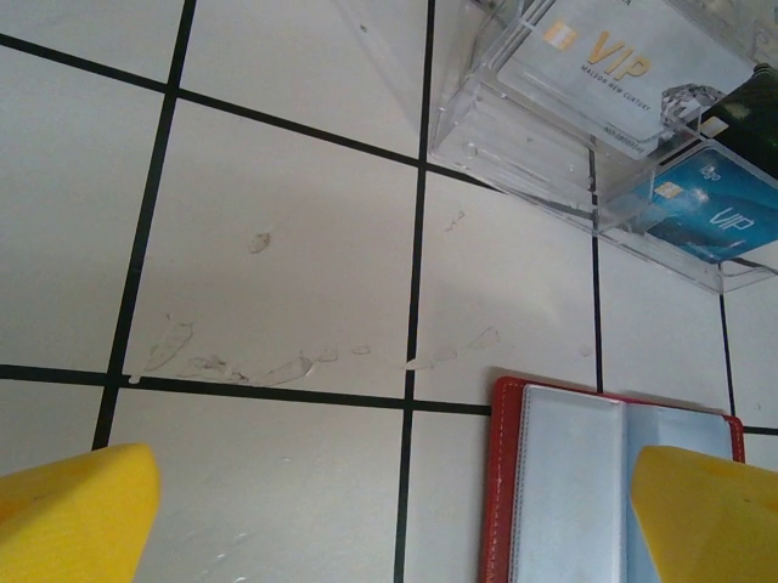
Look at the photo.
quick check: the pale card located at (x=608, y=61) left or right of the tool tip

right

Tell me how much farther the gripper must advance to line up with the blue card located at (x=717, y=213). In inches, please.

6.2 inches

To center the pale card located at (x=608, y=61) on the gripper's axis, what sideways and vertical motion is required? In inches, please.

3.3 inches to the right; 2.8 inches up

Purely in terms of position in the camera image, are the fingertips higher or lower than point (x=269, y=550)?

higher

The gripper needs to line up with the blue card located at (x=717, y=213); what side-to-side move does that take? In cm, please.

15.9 centimeters to the right

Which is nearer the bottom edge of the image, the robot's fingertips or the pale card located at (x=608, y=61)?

the robot's fingertips

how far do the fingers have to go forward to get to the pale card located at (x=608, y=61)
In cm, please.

13.9 centimeters

